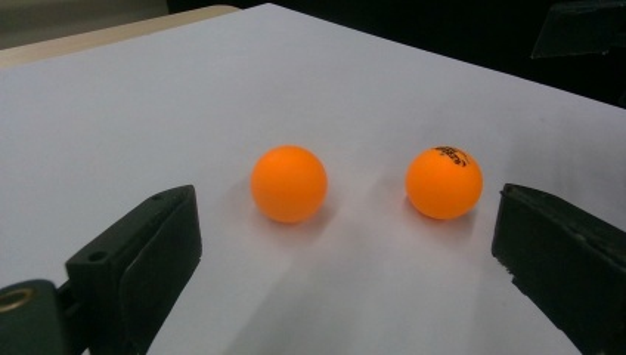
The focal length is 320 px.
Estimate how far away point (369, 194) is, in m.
0.196
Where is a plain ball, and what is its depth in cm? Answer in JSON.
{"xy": [288, 182], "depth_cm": 15.2}
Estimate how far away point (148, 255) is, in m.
0.065
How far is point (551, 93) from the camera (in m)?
0.325
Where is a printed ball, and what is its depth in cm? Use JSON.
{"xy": [443, 182], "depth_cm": 16.0}
